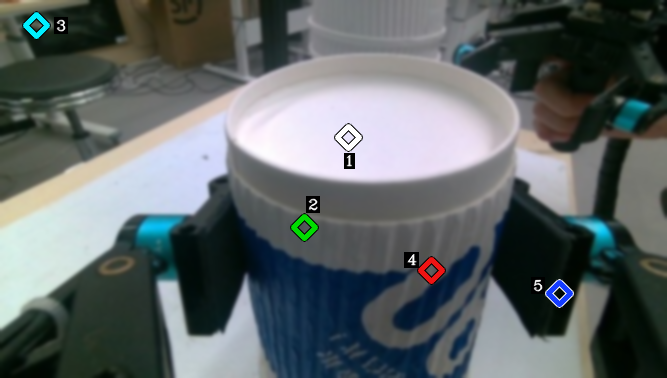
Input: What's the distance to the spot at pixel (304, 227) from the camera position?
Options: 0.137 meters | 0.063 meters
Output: 0.063 meters
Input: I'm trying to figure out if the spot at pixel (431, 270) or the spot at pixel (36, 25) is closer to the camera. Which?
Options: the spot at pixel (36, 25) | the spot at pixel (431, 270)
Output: the spot at pixel (431, 270)
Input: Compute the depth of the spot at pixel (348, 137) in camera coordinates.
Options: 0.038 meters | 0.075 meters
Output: 0.075 meters
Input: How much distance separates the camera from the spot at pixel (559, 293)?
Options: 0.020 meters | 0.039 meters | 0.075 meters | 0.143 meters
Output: 0.075 meters
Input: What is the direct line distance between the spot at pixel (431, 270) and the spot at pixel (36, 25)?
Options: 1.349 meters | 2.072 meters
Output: 2.072 meters
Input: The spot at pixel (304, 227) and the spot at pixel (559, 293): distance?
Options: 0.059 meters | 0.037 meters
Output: 0.059 meters
